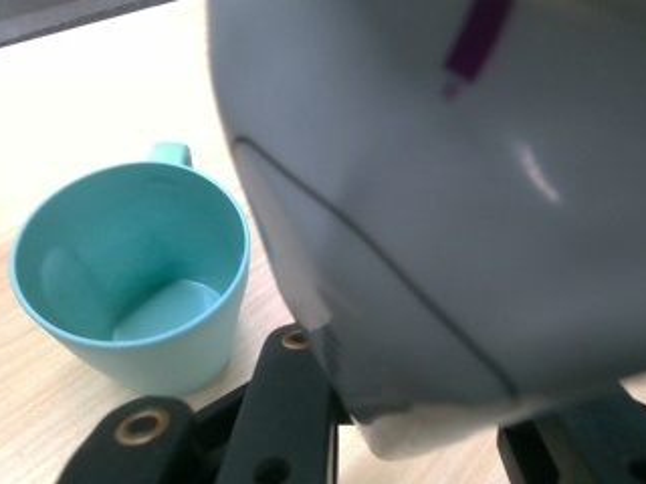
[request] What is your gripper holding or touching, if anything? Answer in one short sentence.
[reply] It seems to be holding a large, glossy grey object with a thin dark line and a purple mark on it.
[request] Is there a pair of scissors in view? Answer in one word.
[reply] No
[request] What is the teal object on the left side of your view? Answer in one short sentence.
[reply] It is an empty cup with a handle.
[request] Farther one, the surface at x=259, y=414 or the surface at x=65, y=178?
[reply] The surface at x=65, y=178.
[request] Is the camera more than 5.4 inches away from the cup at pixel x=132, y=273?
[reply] Yep.
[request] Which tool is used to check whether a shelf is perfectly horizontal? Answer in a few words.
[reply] A spirit level
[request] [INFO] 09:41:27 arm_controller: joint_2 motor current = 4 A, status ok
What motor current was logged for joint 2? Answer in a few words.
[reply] 4 A
